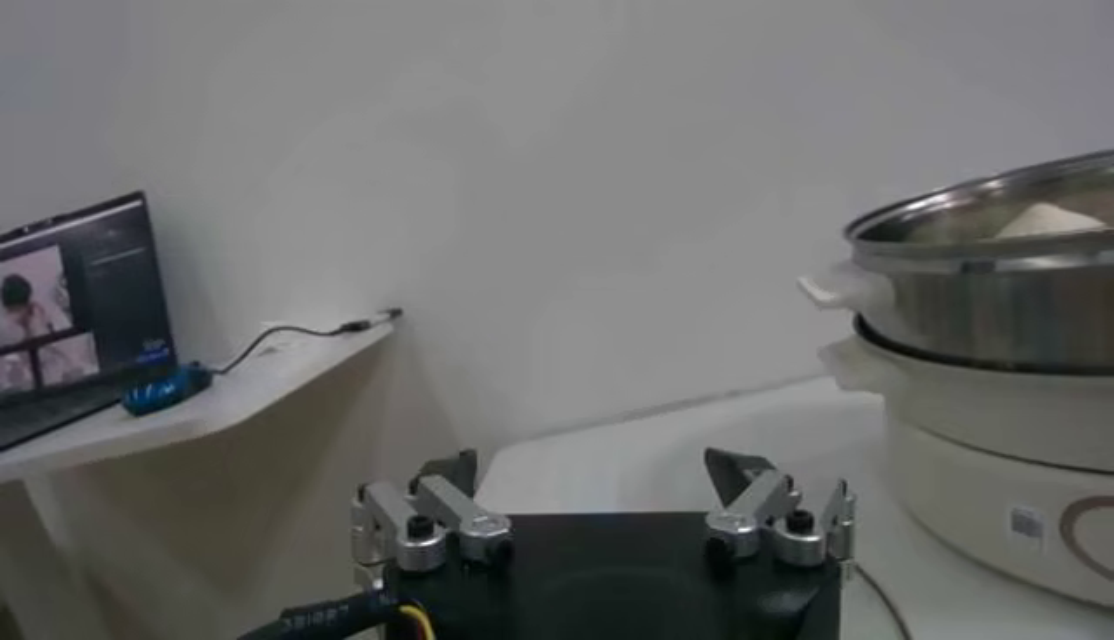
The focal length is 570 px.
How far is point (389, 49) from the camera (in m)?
0.696
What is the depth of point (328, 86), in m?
0.716
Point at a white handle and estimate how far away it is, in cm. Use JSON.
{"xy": [845, 287], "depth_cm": 37.8}
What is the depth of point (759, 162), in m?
0.671
